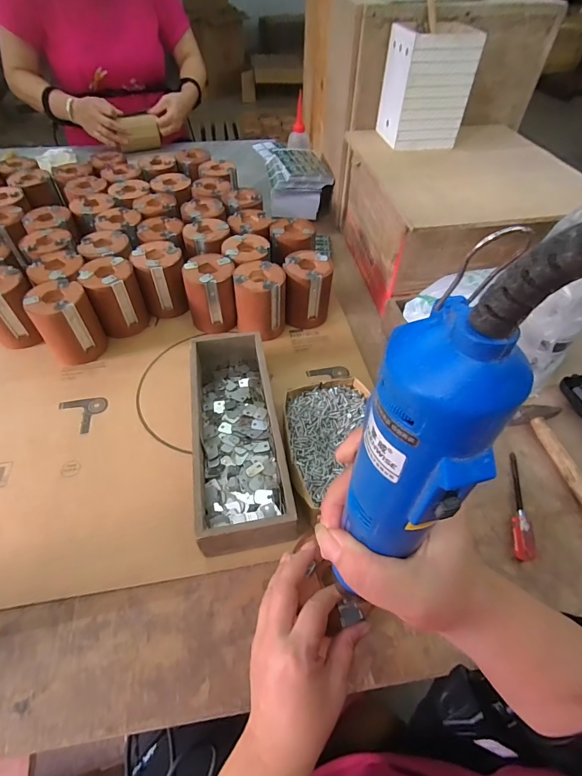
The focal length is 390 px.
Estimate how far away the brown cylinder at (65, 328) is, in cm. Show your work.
Endpoints: (45, 282), (86, 364)
Actual size ≈ 13.6 cm
Size in the image = √((86 - 45)² + (364 - 282)²) = 92 px
Depth = focal length × actual size / size in the image = 390 × 13.6 / 92 = 57.7 cm
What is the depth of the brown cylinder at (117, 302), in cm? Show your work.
Endpoints: (96, 258), (135, 335)
Actual size ≈ 13.7 cm
Size in the image = √((135 - 96)² + (335 - 258)²) = 86 px
Depth = focal length × actual size / size in the image = 390 × 13.7 / 86 = 62.1 cm
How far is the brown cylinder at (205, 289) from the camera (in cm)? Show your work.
Endpoints: (207, 254), (210, 334)
Actual size ≈ 13.0 cm
Size in the image = √((210 - 207)² + (334 - 254)²) = 80 px
Depth = focal length × actual size / size in the image = 390 × 13.0 / 80 = 63.4 cm
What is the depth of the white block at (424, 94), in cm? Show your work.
Endpoints: (439, 21), (439, 149)
Actual size ≈ 20.7 cm
Size in the image = 149 - 21 = 128 px
Depth = focal length × actual size / size in the image = 390 × 20.7 / 128 = 63.1 cm
